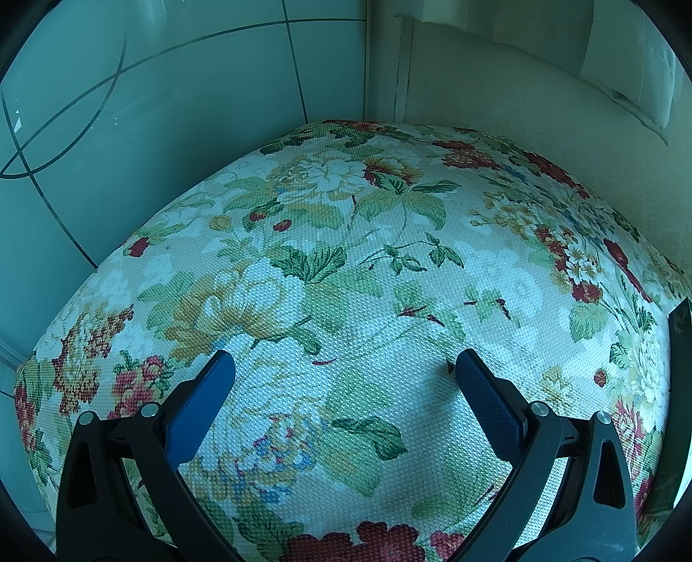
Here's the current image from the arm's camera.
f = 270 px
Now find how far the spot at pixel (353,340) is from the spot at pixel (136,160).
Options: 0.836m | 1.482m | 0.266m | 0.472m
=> 0.266m
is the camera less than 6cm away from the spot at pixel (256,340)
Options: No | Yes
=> No
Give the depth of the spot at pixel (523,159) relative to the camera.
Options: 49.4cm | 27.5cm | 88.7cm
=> 27.5cm
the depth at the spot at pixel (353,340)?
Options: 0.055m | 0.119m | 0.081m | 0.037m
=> 0.119m
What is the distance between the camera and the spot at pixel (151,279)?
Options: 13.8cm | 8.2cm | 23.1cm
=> 13.8cm
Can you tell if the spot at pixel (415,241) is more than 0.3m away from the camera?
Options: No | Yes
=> No
